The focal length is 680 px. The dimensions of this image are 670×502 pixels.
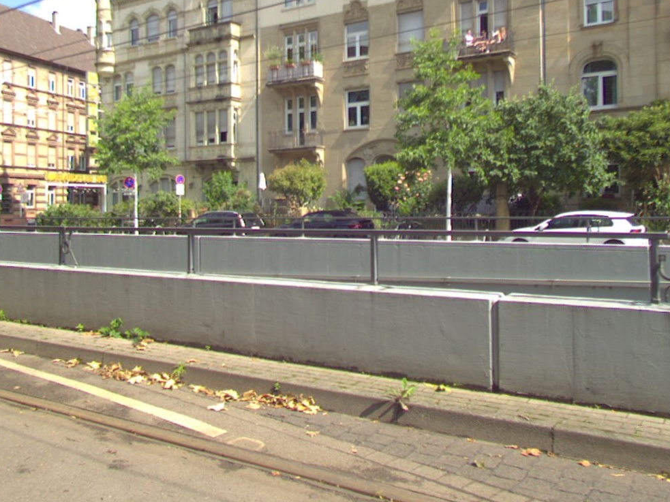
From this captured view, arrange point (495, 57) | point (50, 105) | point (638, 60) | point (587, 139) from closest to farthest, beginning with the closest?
point (587, 139), point (638, 60), point (495, 57), point (50, 105)

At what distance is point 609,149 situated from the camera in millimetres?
27848

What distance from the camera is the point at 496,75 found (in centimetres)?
3210

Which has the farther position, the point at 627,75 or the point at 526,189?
the point at 627,75

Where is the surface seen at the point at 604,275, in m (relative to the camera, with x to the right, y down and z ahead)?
(4.54, 0.37, 12.08)

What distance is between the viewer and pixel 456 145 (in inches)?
882

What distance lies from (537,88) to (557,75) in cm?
98

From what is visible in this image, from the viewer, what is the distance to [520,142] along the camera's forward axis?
2520 centimetres

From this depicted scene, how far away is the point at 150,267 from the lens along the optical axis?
1772cm

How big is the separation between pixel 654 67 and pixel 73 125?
184 ft

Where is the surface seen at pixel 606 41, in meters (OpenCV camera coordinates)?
(11.56, -8.75, 29.54)

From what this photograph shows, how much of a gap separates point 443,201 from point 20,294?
22049mm

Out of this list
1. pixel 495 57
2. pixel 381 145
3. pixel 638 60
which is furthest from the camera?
pixel 381 145

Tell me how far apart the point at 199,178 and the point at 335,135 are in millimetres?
9993

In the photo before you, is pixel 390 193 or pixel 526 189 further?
pixel 390 193

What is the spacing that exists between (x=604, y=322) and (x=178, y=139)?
34.5 m

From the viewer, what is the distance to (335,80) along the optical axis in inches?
1430

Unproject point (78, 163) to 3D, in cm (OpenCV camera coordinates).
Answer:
(-2682, -887, 6857)

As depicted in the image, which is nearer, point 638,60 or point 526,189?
point 526,189

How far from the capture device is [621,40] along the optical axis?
29246 millimetres

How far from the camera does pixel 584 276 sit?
40.1 feet

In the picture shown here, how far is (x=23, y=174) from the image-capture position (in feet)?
201

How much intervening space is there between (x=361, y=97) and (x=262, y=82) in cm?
585
